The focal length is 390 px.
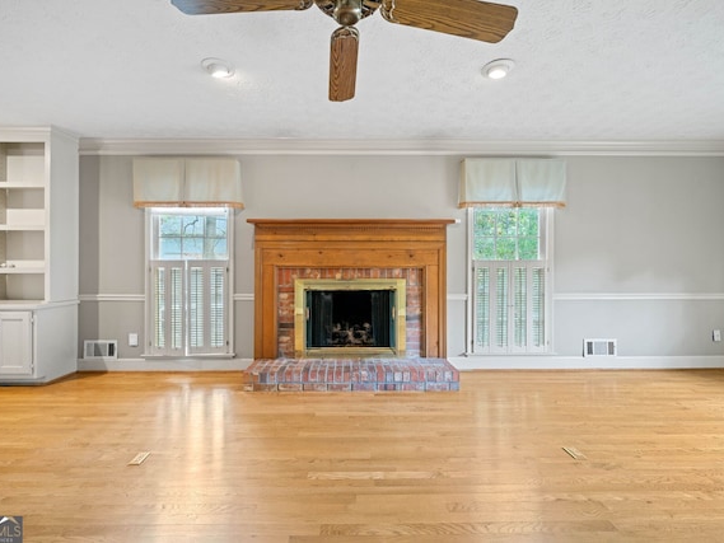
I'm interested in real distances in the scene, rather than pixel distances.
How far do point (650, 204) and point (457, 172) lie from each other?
2046mm

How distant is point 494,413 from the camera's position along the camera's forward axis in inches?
114

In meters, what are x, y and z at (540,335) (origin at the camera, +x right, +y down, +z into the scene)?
(1.83, 0.65, 4.11)

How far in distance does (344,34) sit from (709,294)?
15.3 ft

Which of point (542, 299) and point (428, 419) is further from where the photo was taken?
point (542, 299)

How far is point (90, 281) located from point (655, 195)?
232 inches

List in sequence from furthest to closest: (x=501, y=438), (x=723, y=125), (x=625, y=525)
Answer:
1. (x=723, y=125)
2. (x=501, y=438)
3. (x=625, y=525)

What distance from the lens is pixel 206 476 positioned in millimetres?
1973

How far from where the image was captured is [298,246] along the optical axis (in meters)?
3.88

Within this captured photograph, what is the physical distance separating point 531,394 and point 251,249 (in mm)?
2918

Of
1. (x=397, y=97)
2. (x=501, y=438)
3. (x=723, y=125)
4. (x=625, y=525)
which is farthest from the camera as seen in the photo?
(x=723, y=125)

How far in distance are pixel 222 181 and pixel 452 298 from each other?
103 inches

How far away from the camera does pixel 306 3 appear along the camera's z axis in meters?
1.51

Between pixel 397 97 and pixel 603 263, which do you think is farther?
pixel 603 263

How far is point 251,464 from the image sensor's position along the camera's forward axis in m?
2.10

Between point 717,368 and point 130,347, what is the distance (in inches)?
238

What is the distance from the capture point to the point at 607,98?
3.07 metres

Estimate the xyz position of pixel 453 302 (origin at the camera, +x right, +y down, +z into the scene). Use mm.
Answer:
(942, 315, 4095)

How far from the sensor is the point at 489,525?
5.42 feet

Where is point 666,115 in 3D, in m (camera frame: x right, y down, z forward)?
(2.58, -1.33, 3.42)

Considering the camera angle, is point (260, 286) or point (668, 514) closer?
point (668, 514)

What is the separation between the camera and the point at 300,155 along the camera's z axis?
4.02m

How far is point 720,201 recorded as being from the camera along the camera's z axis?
422cm
